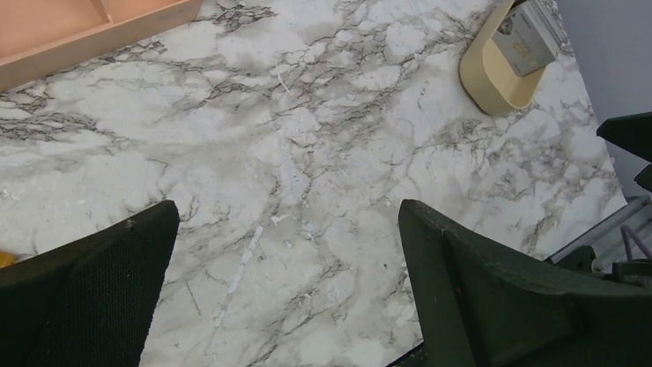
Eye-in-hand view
The tan dish at [483, 83]: how far in front of the fingers, along the direction the hand points? No need to be exact. Don't use digits.
=> Thirty centimetres
What's the left-right separation from the fingertips to the tan dish at [483, 83]? No need to be exact. Don't use digits.
=> Twenty-three centimetres to the right
